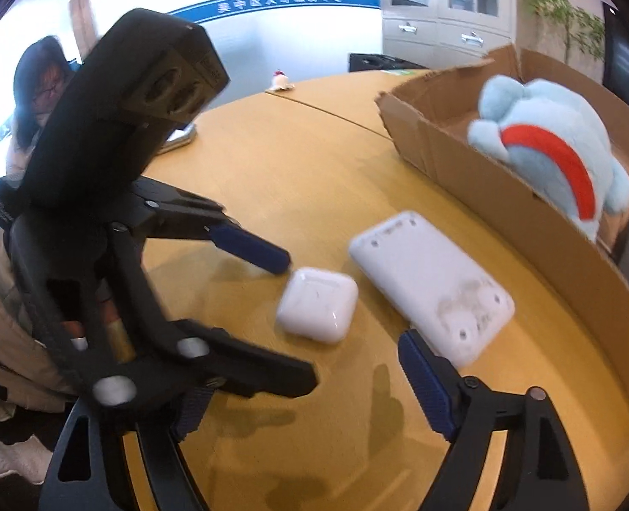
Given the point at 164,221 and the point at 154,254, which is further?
the point at 154,254

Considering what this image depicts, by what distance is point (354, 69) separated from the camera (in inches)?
41.81

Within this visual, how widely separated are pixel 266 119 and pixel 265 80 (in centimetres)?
114.4

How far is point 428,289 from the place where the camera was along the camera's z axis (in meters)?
0.135

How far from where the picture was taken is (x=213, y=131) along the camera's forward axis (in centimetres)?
39.4

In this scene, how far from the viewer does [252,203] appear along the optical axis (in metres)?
0.244

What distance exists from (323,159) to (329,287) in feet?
0.618

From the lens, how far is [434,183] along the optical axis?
0.775 feet

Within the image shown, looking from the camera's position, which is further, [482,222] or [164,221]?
[482,222]

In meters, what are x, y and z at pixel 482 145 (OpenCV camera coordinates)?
(0.125, -0.081, 0.151)

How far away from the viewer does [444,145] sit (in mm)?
172

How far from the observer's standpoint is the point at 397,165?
10.41 inches

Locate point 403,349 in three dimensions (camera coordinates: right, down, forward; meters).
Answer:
(0.040, 0.043, 0.108)

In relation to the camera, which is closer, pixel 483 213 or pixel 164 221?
pixel 164 221

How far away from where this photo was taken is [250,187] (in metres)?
0.262

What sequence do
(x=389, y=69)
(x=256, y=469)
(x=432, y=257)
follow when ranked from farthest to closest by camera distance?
1. (x=389, y=69)
2. (x=432, y=257)
3. (x=256, y=469)

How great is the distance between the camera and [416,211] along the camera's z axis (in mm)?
214

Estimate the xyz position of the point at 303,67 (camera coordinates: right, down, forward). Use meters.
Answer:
(-0.064, -1.078, 1.208)

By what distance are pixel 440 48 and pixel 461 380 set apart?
139.2cm

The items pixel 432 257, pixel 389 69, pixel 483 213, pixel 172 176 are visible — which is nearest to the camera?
pixel 432 257

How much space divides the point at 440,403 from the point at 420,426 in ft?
0.205

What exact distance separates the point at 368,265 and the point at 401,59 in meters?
1.443

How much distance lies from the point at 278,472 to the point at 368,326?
0.103m
